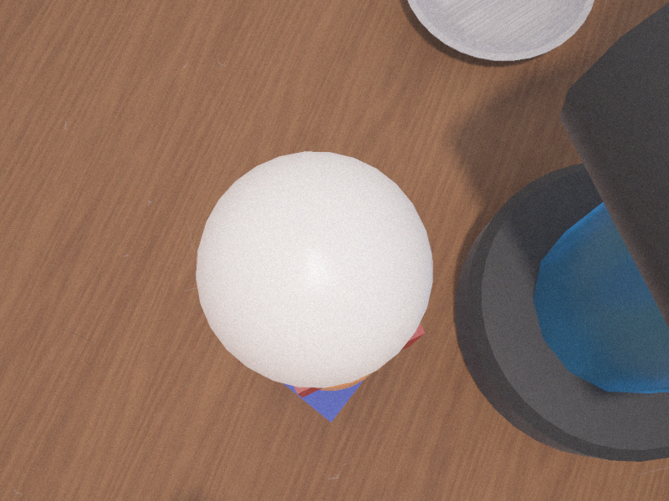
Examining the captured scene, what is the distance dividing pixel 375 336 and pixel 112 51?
242 mm

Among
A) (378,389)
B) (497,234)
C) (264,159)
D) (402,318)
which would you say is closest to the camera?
(402,318)

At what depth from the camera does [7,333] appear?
28.5 cm

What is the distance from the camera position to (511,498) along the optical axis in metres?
0.272

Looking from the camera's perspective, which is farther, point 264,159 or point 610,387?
point 264,159

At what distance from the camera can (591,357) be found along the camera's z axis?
0.728 ft

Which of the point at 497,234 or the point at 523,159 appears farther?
the point at 523,159

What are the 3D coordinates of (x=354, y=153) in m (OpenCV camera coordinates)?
(0.009, -0.041, 0.303)

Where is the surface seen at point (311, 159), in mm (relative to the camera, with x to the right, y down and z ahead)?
(-4, -16, 123)

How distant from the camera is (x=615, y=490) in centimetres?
27.3

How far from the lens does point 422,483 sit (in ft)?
0.897

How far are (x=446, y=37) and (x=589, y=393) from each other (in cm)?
15.0

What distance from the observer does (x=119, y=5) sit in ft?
1.041

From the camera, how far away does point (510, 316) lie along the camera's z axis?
253mm

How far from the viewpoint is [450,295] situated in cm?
29.0

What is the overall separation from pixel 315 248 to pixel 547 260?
0.156m

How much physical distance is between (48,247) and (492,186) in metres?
0.184
